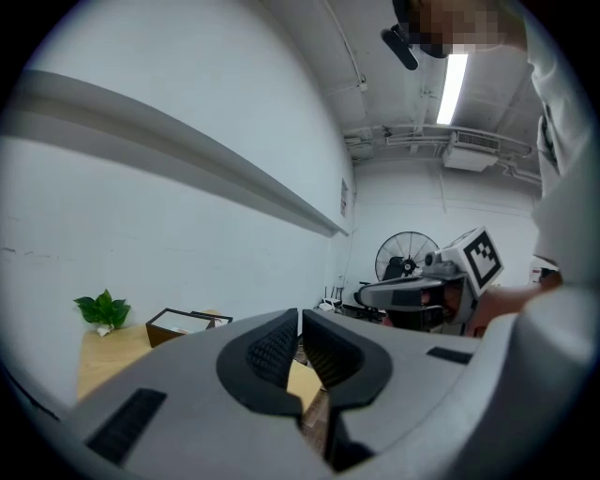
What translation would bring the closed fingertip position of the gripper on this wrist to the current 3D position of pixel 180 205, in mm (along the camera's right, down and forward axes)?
(-507, -196, 372)

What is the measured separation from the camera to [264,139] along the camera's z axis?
0.639 metres

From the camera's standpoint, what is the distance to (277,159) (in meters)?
0.739

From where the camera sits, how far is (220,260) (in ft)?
2.212

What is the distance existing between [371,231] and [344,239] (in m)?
0.532

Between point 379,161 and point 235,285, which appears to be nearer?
point 235,285

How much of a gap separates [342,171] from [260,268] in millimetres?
1854

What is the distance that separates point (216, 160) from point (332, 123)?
1734mm

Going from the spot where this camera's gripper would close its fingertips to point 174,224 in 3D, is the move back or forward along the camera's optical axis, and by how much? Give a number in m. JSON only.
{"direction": "forward", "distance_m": 0.360}

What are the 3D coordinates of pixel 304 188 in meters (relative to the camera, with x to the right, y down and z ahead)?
(0.033, -0.382, 1.027)

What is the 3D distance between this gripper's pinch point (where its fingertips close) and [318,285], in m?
1.849

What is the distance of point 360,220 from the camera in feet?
8.424

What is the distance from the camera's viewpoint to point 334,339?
0.063 m

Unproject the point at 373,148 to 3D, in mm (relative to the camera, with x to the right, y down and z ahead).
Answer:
(1393, -1728, 2233)

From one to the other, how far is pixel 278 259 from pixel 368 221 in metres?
2.077

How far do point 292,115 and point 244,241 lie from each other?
935mm

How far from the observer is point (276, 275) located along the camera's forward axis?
1.080 metres

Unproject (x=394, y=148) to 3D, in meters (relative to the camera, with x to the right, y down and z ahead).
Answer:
(1.861, -1.804, 2.208)

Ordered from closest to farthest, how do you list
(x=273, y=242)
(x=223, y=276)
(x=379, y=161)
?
(x=223, y=276) < (x=273, y=242) < (x=379, y=161)

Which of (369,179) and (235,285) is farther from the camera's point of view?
(369,179)

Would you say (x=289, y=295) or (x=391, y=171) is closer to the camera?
(x=289, y=295)

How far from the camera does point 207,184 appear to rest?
1.883ft

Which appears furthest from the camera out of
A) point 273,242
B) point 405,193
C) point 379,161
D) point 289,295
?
point 379,161

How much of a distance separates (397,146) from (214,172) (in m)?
3.093

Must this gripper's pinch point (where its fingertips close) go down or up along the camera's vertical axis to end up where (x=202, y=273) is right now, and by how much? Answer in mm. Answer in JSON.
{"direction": "down", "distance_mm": 107}

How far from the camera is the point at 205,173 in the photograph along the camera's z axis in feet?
1.825

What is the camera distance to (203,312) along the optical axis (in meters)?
0.584
